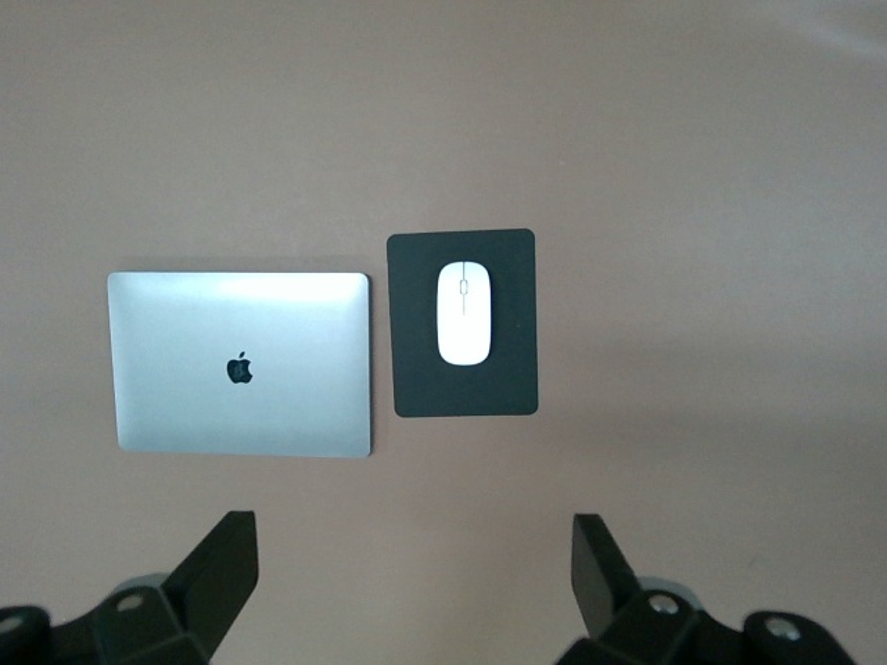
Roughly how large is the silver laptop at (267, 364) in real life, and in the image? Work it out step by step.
Actual size ~ 30.5 cm
Edges: (112, 363), (368, 365)
Apparent size = sqrt((368 - 112)**2 + (365 - 363)**2) = 256 px
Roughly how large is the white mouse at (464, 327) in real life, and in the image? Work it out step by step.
Actual size ~ 11.2 cm
Edges: (464, 262), (464, 365)
Apparent size = 365 - 262 = 103 px
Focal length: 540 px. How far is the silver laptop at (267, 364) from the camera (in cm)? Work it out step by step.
Distance = focal length * actual size / apparent size = 540 * 30.5 / 256 = 64.3 cm
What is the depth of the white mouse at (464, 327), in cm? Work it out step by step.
Distance = focal length * actual size / apparent size = 540 * 11.2 / 103 = 58.7 cm
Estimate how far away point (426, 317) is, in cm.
60.8
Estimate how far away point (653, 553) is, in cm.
62.6
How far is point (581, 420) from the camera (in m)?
0.613
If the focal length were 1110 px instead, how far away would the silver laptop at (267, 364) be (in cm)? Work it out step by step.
Distance = focal length * actual size / apparent size = 1110 * 30.5 / 256 = 132.2 cm
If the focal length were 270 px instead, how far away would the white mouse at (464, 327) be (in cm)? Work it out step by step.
Distance = focal length * actual size / apparent size = 270 * 11.2 / 103 = 29.4 cm
